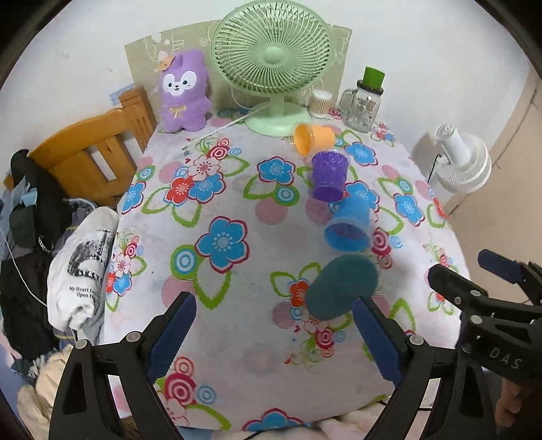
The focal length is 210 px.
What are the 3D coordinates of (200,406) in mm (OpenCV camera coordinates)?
(-99, 233, 199)

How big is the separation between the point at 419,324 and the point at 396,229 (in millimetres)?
178

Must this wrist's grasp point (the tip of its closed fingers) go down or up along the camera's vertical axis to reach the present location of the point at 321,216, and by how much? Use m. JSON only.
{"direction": "up", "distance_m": 0.068}

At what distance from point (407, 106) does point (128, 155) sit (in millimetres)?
1021

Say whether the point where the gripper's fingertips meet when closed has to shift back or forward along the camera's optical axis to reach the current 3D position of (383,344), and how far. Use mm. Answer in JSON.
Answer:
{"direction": "back", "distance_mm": 57}

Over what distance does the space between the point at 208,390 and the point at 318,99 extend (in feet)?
2.166

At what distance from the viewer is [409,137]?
67.1cm

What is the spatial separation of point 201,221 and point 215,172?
0.114 metres

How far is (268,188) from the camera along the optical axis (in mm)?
374

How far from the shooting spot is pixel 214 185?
0.375 metres

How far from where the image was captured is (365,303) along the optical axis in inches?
3.96

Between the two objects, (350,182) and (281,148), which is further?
(281,148)

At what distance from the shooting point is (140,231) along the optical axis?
12.72 inches

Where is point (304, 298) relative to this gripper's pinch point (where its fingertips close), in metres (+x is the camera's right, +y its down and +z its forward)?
(0.045, 0.053, 0.151)

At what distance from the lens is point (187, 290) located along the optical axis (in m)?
0.281

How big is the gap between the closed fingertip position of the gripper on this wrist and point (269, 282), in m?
0.165

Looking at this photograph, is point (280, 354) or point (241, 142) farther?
point (241, 142)

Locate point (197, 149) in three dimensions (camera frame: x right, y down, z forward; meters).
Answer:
(-0.174, -0.200, 0.429)

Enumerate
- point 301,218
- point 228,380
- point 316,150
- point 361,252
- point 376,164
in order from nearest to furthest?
point 228,380
point 361,252
point 301,218
point 316,150
point 376,164

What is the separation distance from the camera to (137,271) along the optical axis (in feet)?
0.946

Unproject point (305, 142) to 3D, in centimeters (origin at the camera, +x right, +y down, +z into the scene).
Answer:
(6.8, -19.8, 40.7)

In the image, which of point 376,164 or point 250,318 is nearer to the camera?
point 250,318

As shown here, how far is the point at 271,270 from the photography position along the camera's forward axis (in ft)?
0.989

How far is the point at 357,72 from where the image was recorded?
44.3 cm

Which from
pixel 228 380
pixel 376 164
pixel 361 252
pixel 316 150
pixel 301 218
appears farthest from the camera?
pixel 376 164

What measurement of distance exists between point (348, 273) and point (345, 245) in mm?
137

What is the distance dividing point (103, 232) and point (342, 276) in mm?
615
